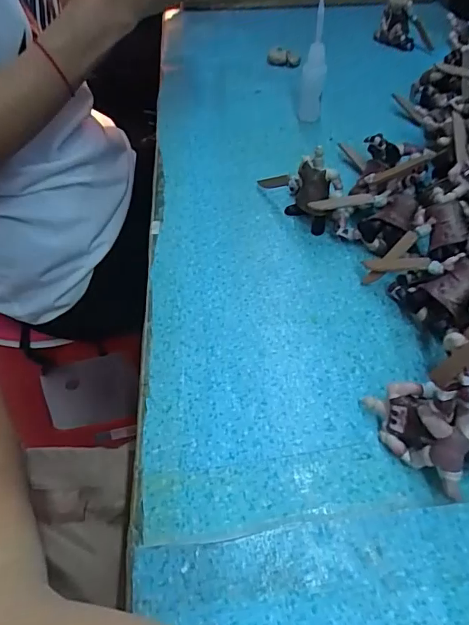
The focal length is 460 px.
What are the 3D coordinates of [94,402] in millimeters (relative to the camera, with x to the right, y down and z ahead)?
(-350, 225, 1154)

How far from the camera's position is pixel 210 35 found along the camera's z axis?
59.2 centimetres

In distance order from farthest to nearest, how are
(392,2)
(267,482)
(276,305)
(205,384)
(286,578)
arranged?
(392,2) > (276,305) > (205,384) > (267,482) > (286,578)

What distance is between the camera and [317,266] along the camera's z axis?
33.3 centimetres

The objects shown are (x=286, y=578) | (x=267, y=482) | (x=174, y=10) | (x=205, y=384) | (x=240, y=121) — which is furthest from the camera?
(x=174, y=10)

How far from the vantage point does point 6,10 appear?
42.5cm

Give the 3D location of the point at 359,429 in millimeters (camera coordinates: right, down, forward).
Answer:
(68, 64, 252)

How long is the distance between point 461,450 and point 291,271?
163 mm

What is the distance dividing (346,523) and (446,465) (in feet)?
0.175

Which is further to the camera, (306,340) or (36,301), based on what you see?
(36,301)

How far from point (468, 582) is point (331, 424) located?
0.300ft

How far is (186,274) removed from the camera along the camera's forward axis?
331 millimetres

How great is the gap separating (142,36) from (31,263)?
48.4 centimetres

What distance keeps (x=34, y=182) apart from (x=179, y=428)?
1.200 ft

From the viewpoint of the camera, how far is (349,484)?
0.762 feet

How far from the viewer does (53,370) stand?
1084 mm

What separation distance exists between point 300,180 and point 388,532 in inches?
9.34

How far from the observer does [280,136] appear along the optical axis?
45.2cm

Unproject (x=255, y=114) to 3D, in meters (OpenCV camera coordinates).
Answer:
(0.022, -0.202, 0.475)

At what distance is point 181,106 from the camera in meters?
0.492

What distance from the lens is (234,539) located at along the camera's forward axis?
0.705 ft

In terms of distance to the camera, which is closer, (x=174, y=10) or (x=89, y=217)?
(x=89, y=217)

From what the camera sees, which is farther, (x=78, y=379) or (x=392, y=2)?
(x=78, y=379)
